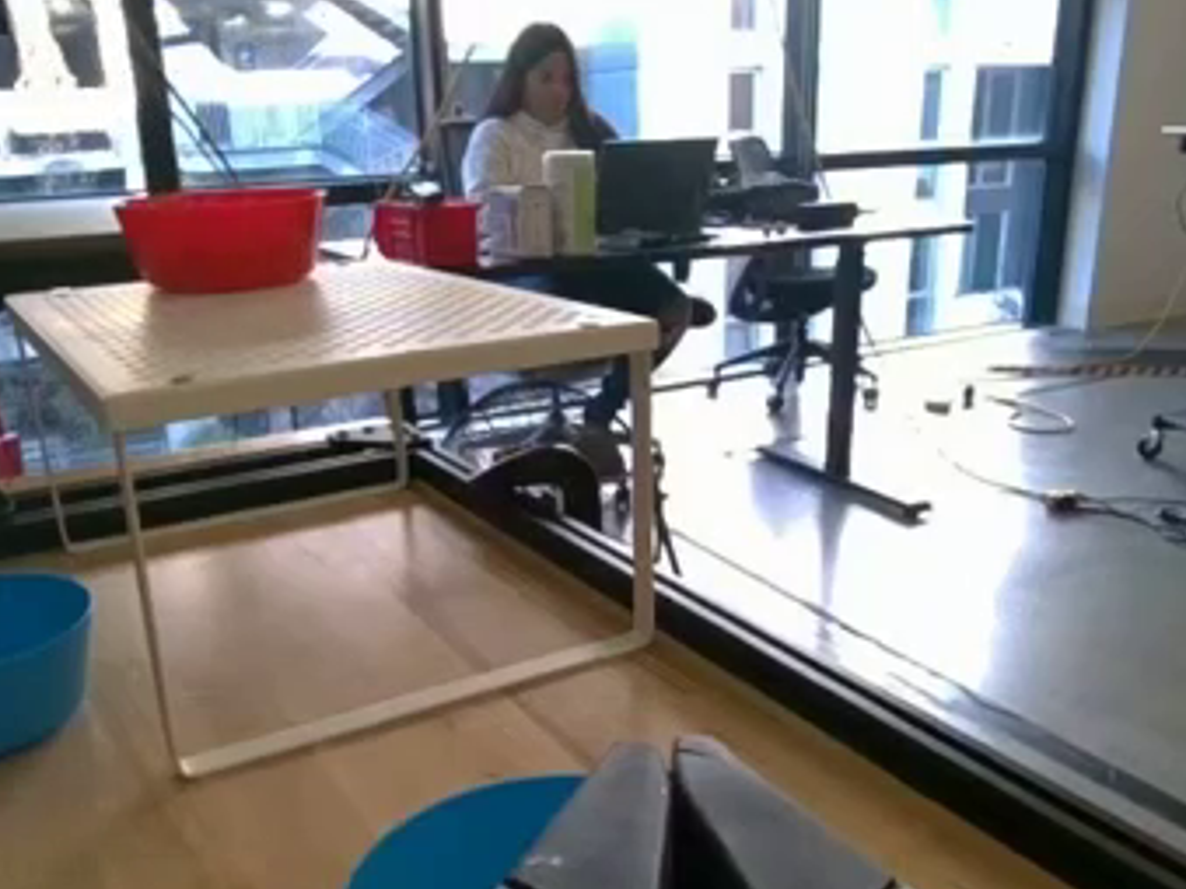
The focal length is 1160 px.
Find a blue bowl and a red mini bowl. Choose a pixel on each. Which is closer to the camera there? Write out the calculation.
Blue bowl: pixel (442, 862), depth ~ 33.3 cm
Red mini bowl: pixel (215, 239), depth ~ 61.5 cm
Depths: 33.3 < 61.5
Closer: blue bowl
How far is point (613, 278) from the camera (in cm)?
272.6
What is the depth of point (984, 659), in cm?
222.4
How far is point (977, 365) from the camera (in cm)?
429.1
